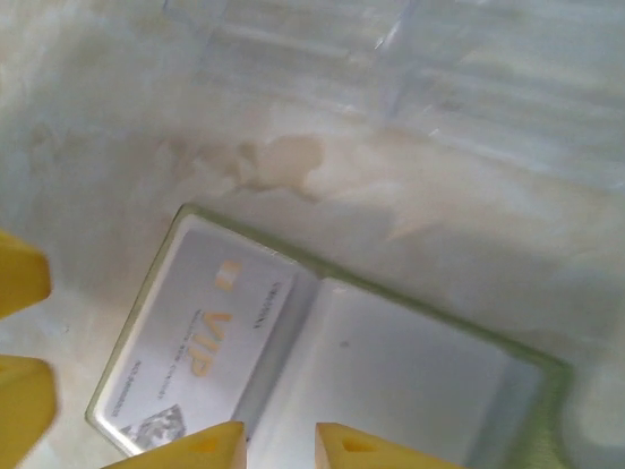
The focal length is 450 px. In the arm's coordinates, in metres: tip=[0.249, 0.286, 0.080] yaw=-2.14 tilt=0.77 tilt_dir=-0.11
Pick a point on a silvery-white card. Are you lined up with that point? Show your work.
Silvery-white card: at (191, 357)
Where the gripper would land if it went straight down: (349, 420)
Gap right in the picture: about -0.063 m
Gap up in the picture: about 0.023 m
Picture right, in the arm's axes = (cos(yaw), sin(yaw)) = (cos(-2.14), sin(-2.14)) = (-0.539, -0.842)
Picture up, in the arm's axes = (-sin(yaw), cos(yaw)) = (0.842, -0.539)
Move = gap right * picture right + gap up * picture up = -0.063 * (-0.539, -0.842) + 0.023 * (0.842, -0.539) = (0.053, 0.041) m
Target = tip + move = (0.249, 0.286) + (0.053, 0.041) = (0.302, 0.327) m
Distance to move = sqrt(0.053^2 + 0.041^2) = 0.067 m
Lined up (within 0.02 m)? 0.067 >= 0.02, so no
